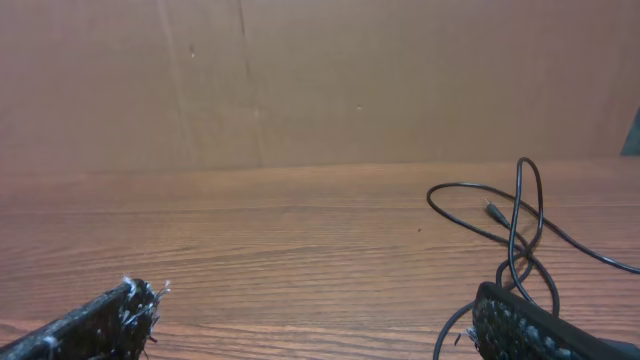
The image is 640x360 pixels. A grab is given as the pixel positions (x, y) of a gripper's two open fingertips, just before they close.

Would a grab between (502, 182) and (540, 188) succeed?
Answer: No

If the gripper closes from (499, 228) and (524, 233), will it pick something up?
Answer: Yes

